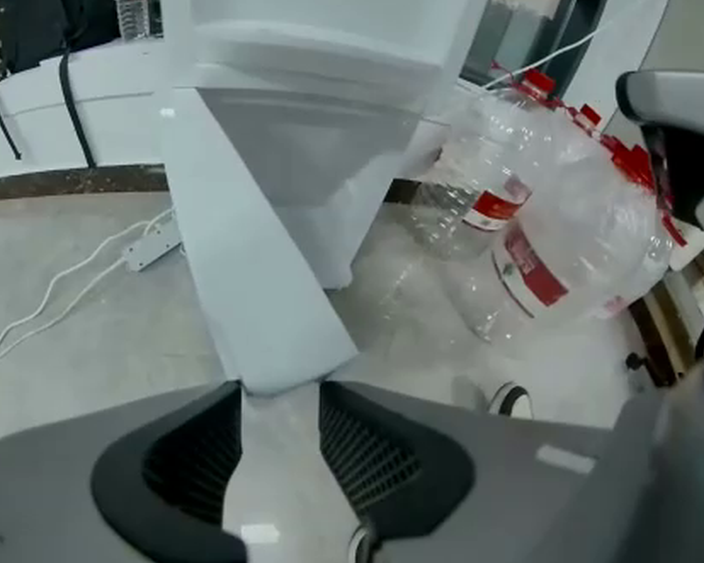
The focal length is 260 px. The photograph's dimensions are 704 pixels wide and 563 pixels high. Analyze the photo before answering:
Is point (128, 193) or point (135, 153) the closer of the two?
point (135, 153)

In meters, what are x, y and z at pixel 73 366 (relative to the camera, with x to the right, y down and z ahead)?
(-0.481, 0.174, 0.280)

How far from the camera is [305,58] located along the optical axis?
0.157 meters

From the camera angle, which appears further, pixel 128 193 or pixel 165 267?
pixel 128 193

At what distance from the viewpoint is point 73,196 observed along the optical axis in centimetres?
44.1

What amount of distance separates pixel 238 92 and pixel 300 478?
0.535 meters

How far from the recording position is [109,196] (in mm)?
489

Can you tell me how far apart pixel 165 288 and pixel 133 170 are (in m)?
0.377

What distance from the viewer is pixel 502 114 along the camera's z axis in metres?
0.483

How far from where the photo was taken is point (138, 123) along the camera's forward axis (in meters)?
0.390

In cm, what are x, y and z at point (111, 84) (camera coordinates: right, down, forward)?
(-48.7, -43.0, 29.3)

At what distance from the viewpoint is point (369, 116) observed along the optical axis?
290 millimetres

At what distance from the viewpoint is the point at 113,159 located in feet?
1.406

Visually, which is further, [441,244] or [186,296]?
[441,244]

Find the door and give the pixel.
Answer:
[245,237]

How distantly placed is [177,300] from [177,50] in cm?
42.9

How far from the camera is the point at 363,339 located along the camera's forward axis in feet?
1.746

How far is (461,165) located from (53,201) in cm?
115.2
